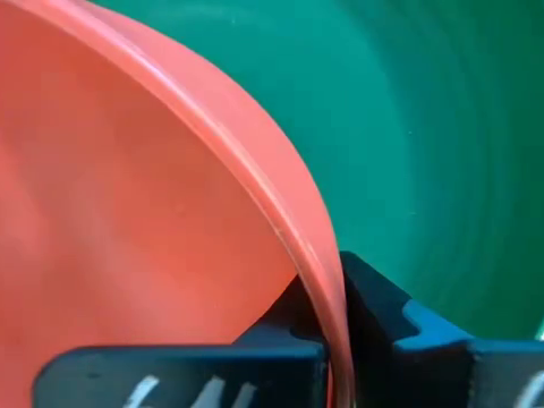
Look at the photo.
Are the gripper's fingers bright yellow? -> No, the gripper's fingers are dark, mostly black.
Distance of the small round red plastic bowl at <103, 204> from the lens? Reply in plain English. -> The small round red plastic bowl at <103, 204> sits about 123mm away.
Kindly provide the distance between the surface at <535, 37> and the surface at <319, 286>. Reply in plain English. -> The distance is about 117mm.
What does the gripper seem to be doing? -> Gripping a bowl by its rim
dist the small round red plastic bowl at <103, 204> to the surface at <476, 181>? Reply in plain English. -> I'd say 142mm.
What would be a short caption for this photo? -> Gripper holding a red-orange bowl over a green surface
